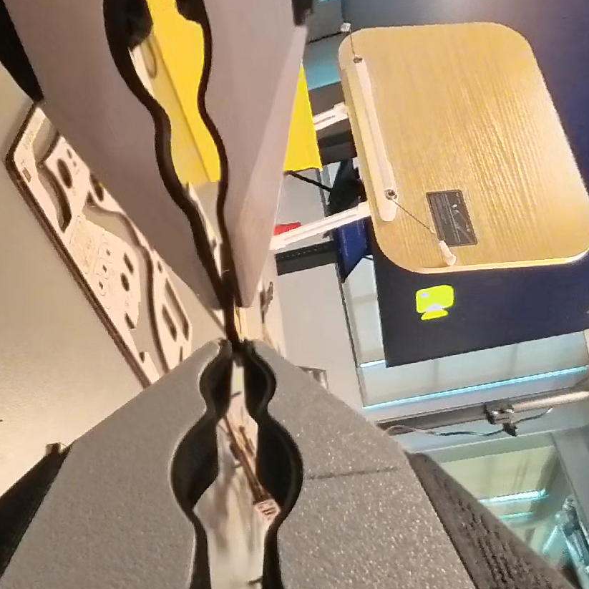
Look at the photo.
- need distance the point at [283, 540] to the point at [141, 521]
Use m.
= 0.021
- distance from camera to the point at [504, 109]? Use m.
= 0.740
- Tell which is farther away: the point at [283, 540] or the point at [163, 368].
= point at [163, 368]
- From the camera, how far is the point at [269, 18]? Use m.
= 0.135
